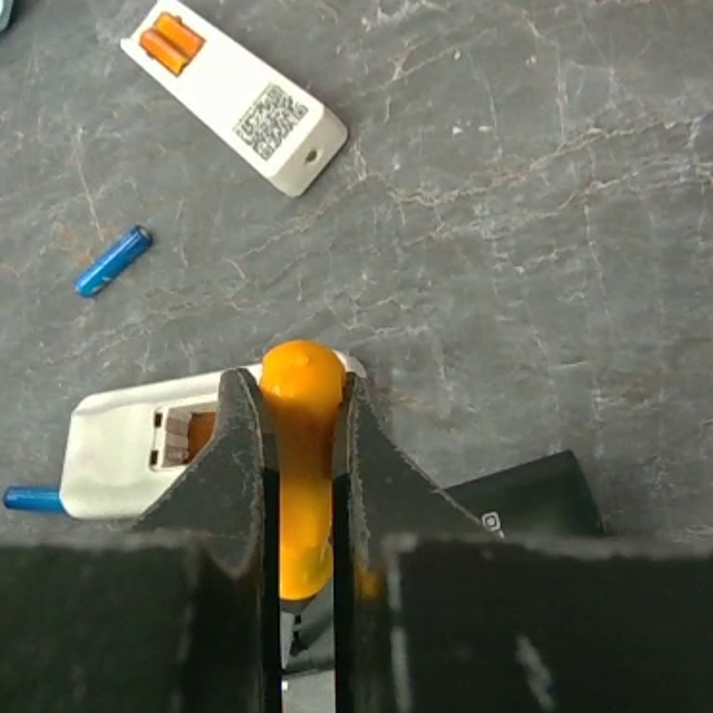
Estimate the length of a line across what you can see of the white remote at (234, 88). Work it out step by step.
True size ≈ 3.4 cm
Opposite edges: (206, 124), (258, 60)
Size in the image = sqrt((258 - 206)^2 + (124 - 60)^2) = 82 px
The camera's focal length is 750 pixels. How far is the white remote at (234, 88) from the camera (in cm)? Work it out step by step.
Distance = focal length * true size / size in the image = 750 * 3.4 / 82 = 31.1 cm
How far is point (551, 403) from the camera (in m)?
0.22
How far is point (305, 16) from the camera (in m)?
0.33
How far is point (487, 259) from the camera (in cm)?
24.2
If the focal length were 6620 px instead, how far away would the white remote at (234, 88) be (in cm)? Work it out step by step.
Distance = focal length * true size / size in the image = 6620 * 3.4 / 82 = 274.5 cm
